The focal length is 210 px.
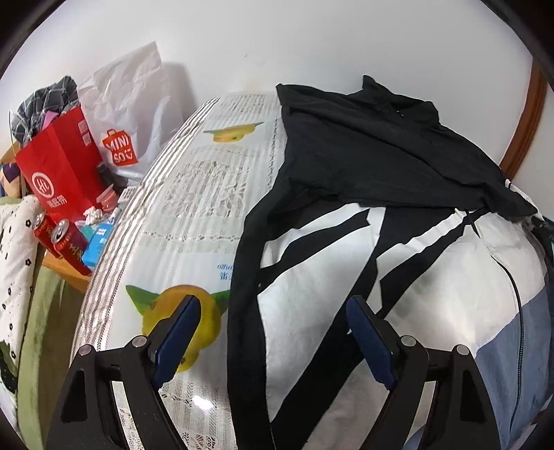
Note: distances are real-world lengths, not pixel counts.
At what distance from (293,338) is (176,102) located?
0.503m

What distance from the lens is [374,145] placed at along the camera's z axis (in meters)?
0.258

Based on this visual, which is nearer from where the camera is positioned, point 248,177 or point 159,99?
point 248,177

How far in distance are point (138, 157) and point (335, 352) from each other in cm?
48.7

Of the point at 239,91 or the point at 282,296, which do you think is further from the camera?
the point at 239,91

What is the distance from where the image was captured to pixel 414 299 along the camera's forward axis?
12.9 cm

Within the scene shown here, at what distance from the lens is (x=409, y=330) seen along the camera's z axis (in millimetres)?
120

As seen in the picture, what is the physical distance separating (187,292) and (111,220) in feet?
1.309

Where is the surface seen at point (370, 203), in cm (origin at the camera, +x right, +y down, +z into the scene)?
(9.3, -3.5, 18.7)

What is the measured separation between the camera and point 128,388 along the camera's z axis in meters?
0.042

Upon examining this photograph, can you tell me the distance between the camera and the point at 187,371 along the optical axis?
0.341ft

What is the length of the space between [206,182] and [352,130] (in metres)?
0.226

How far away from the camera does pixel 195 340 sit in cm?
11.7

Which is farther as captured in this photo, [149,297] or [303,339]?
[149,297]

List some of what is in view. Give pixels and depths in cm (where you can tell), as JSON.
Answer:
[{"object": "lemon-print tablecloth", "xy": [194, 214], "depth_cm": 17.6}, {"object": "red paper bag", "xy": [59, 166]}, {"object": "white Miniso bag", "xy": [127, 114], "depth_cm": 29.0}]

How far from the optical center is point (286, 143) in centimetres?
24.1

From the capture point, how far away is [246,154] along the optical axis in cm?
22.9

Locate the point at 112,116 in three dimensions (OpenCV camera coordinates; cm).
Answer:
(-32.1, -24.6, 27.8)
